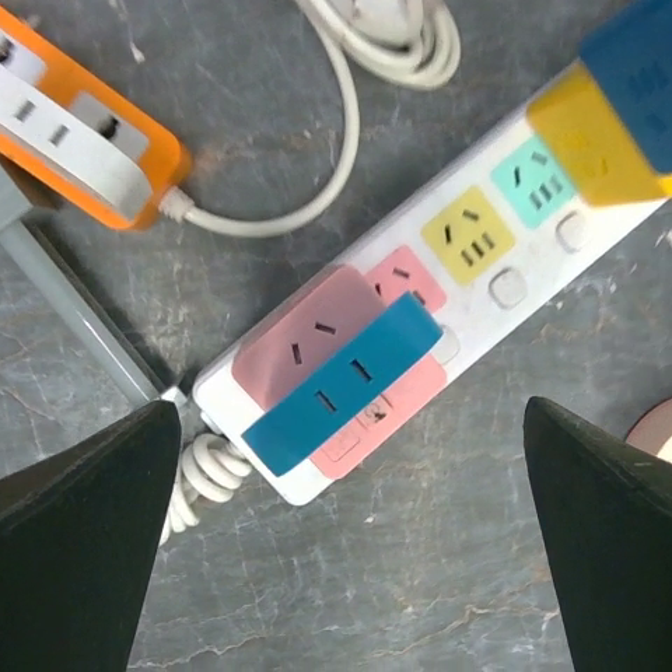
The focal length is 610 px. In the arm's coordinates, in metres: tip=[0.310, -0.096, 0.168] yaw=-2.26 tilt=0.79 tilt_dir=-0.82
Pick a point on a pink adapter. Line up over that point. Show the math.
Pink adapter: at (314, 326)
Going straight down, the gripper lands at: (342, 402)
Error right in the image ≈ -0.004 m
Error up in the image ≈ 0.016 m
Image right, in the arm's axes = (cos(yaw), sin(yaw)) = (cos(-2.26), sin(-2.26)) = (-0.636, -0.772)
Image up, in the arm's axes = (-sin(yaw), cos(yaw)) = (0.772, -0.636)
Move = error right × image right + error up × image up = -0.004 × (-0.636, -0.772) + 0.016 × (0.772, -0.636) = (0.015, -0.007) m
Target = tip + move = (0.310, -0.096) + (0.015, -0.007) = (0.325, -0.103) m
Length of the move = √(0.015² + (-0.007)²) = 0.017 m
Already lined up (within 0.02 m)? 0.017 < 0.02, so yes
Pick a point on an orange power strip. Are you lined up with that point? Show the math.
Orange power strip: at (7, 105)
Going straight down, the gripper lands at: (342, 402)
Error right in the image ≈ -0.103 m
Error up in the image ≈ 0.089 m
Image right, in the arm's axes = (cos(yaw), sin(yaw)) = (cos(-2.26), sin(-2.26)) = (-0.636, -0.772)
Image up, in the arm's axes = (-sin(yaw), cos(yaw)) = (0.772, -0.636)
Move = error right × image right + error up × image up = -0.103 × (-0.636, -0.772) + 0.089 × (0.772, -0.636) = (0.134, 0.023) m
Target = tip + move = (0.310, -0.096) + (0.134, 0.023) = (0.444, -0.073) m
Length of the move = √(0.134² + 0.023²) = 0.136 m
Lined up (within 0.02 m)? 0.136 ≥ 0.02, so no
